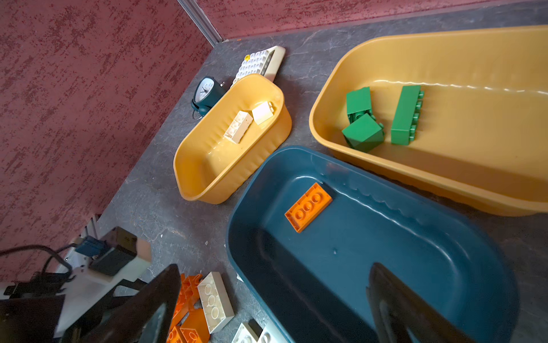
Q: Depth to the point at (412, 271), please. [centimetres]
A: That's 19.7 centimetres.
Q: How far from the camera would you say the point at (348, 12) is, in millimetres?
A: The point at (348, 12) sits about 412 millimetres away.
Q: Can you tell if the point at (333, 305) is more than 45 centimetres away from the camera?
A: no
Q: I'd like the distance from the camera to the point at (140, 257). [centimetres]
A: It's roughly 19.8 centimetres from the lens.
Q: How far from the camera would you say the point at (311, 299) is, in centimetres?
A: 23.0 centimetres.
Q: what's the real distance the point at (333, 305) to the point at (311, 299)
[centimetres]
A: Close to 2.5 centimetres.
